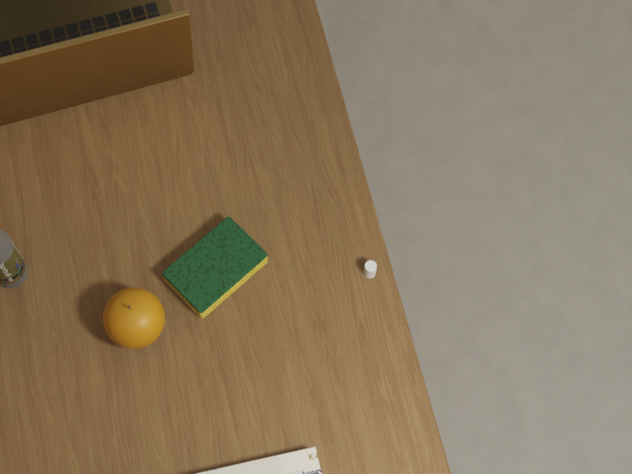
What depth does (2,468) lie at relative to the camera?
1279 mm

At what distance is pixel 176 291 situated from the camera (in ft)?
4.451

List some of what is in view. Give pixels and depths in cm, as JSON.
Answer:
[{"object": "laptop", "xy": [88, 55], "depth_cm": 133.2}, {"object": "sponge", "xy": [215, 267], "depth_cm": 135.8}]

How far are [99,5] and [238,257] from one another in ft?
1.450

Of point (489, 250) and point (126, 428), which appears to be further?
point (489, 250)

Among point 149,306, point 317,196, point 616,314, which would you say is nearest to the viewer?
point 149,306

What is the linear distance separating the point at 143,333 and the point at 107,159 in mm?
276

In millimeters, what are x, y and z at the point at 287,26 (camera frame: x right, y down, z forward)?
(-41, -298, 1535)

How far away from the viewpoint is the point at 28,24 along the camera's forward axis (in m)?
1.514

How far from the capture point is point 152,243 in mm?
1398

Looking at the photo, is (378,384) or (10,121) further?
(10,121)

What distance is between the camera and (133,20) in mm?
1520

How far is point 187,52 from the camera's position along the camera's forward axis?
1.420 meters

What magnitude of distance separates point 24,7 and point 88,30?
0.099 meters

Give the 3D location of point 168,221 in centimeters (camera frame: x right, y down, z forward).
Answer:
(-19.2, -2.0, 141.1)

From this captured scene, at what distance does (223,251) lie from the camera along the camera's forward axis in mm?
1367

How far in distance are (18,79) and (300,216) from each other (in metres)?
0.393

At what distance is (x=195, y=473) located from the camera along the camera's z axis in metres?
1.253
